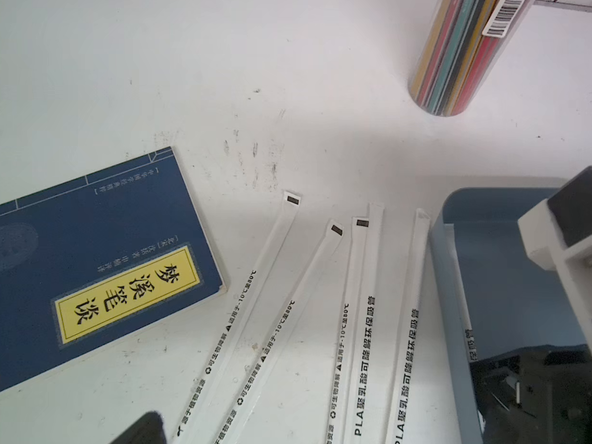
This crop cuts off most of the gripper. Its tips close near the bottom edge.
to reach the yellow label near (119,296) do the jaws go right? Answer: no
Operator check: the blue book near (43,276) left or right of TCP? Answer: left
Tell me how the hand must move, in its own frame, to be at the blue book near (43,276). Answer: 20.4 centimeters left, 3.2 centimeters down and 13.0 centimeters forward
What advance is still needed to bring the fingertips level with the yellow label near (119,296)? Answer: roughly 12.3 centimeters
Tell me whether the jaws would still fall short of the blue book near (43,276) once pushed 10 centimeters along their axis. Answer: yes
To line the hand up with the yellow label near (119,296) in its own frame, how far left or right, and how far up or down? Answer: 14.9 centimeters left and 4.3 centimeters down
